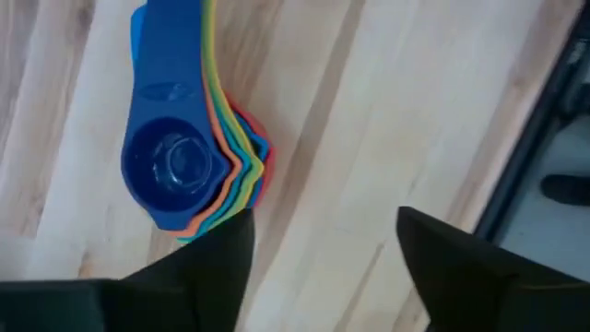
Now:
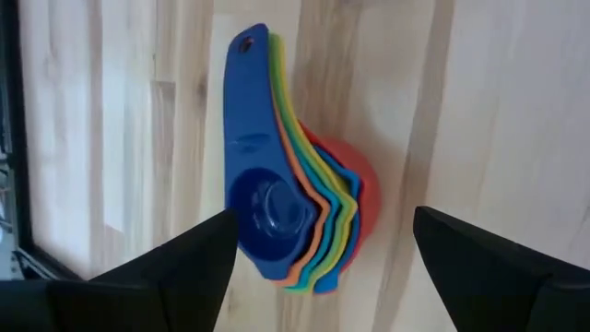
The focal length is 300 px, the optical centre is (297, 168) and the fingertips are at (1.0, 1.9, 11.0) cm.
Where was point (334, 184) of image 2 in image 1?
[247, 146]
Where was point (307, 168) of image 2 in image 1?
[225, 127]
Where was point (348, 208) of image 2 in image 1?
[256, 170]
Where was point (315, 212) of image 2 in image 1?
[228, 169]
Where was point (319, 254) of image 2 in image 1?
[223, 208]
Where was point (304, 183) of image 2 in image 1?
[221, 140]
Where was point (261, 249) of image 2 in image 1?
[159, 200]
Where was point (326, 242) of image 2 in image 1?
[232, 197]
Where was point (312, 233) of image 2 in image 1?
[221, 188]
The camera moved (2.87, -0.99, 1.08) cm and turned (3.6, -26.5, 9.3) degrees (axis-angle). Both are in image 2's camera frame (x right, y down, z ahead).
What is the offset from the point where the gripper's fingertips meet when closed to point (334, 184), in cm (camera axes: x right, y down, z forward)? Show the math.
Same point in image 1: (247, 146)
Lens distortion: small
With the camera's turn undone = (247, 146) rotated by (-3.6, 26.5, -9.3) degrees = (387, 162)
Shift in x = 387 - 334 = 53 px
Pixels from centre = 387 - 297 = 90 px
Depth = (focal length * move right - pixels from centre * move ahead) / shift = (300 * 2.87 - 90 * 1.08) / 53 = (861 - 97.2) / 53 = 763.8 / 53 = 14.4 cm
Right of the camera = (x - centre x) * depth / focal length = (334 - 297) * 14.4 / 300 = 1.8 cm
Down from the camera = (y - centre y) * depth / focal length = (184 - 168) * 14.4 / 300 = 0.8 cm
From the fingertips = (right, down, depth) - fingertips = (1.8, 0.8, 14.4) - (1.0, 1.9, 11.0) = (0.8, -1.1, 3.4) cm
Would the fingertips close on that exact spot? no
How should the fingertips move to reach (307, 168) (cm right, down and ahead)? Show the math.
Same point in image 1: (225, 127)
Lens distortion: small
With the camera's turn undone = (225, 127) rotated by (-3.6, 26.5, -9.3) degrees = (362, 147)
Shift in x = 362 - 307 = 55 px
Pixels from centre = 362 - 297 = 65 px
Depth = (focal length * move right - pixels from centre * move ahead) / shift = (300 * 2.87 - 65 * 1.08) / 55 = (861 - 70.2) / 55 = 790.8 / 55 = 14.4 cm
Right of the camera = (x - centre x) * depth / focal length = (307 - 297) * 14.4 / 300 = 0.5 cm
Down from the camera = (y - centre y) * depth / focal length = (168 - 168) * 14.4 / 300 = 0.0 cm
From the fingertips = (right, down, depth) - fingertips = (0.5, 0.0, 14.4) - (1.0, 1.9, 11.0) = (-0.5, -1.9, 3.4) cm
Would the fingertips close on that exact spot? no
